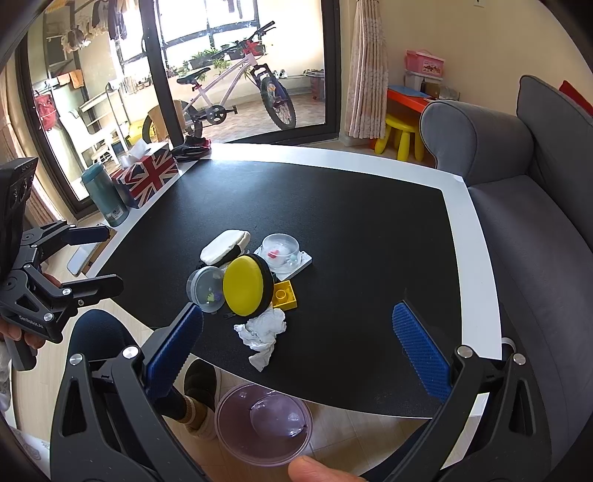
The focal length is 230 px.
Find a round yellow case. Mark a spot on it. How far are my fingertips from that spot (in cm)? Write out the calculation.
Where the fingertips would meet: pixel (297, 303), depth ≈ 12.9 cm
Round yellow case: pixel (244, 286), depth ≈ 25.9 cm
Ahead = object depth − fingertip depth = 25.9 − 12.9 = 13.0 cm
Right of the fingertips ≈ -6.2 cm
Down from the fingertips ≈ 1.6 cm
Distance = √(ahead² + right² + down²) = √(13.0² + (-6.2)² + 1.6²) = 14.5 cm
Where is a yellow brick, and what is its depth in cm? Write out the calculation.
Location: (284, 295)
Opposite edges: (279, 282), (285, 310)
Size in the image = √((285 − 279)² + (310 − 282)²) = 29 px
Physical size ≈ 3.6 cm
Distance = focal length × physical size ÷ size in the image = 230 × 3.6 ÷ 29 = 28.6 cm
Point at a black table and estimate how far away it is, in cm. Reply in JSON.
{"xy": [352, 223], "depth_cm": 37.8}
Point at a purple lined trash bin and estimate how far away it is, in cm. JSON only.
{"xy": [264, 423], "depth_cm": 48.1}
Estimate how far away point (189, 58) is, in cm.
107.6
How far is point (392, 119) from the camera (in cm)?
116.9
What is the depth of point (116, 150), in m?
1.965
